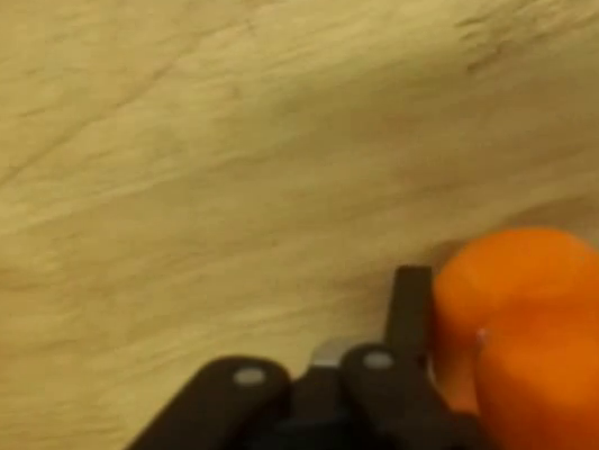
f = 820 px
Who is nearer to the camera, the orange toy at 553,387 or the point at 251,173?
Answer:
orange toy at 553,387
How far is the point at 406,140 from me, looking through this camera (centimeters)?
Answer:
19.3
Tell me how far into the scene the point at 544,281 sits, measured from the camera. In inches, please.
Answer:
6.1
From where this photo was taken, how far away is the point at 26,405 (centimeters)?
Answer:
21.9
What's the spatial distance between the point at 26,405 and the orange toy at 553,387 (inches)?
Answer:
5.5
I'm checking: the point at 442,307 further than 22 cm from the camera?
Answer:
no
